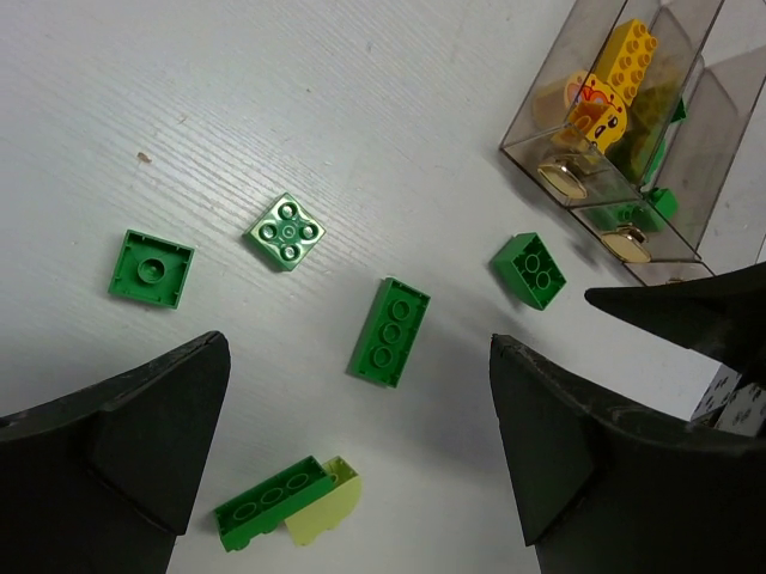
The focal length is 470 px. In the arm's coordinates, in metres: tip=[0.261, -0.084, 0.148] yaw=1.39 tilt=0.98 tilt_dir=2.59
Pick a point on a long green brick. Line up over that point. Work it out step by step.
Long green brick: at (389, 331)
Where the gripper would land: (252, 319)
Gap right in the image ≈ 0.086 m
Gap up in the image ≈ -0.010 m
Image right, in the arm's axes = (cos(yaw), sin(yaw)) = (cos(1.39), sin(1.39)) = (0.180, 0.984)
Image up, in the arm's axes = (-sin(yaw), cos(yaw)) = (-0.984, 0.180)
Move = gap right × image right + gap up × image up = 0.086 × (0.180, 0.984) + (-0.010) × (-0.984, 0.180) = (0.025, 0.083) m
New position = tip + move = (0.261, -0.084) + (0.025, 0.083) = (0.286, -0.001) m
Distance to move = √(0.025² + 0.083²) = 0.087 m
Lined up to begin with (within 0.02 m)? 0.087 ≥ 0.02, so no
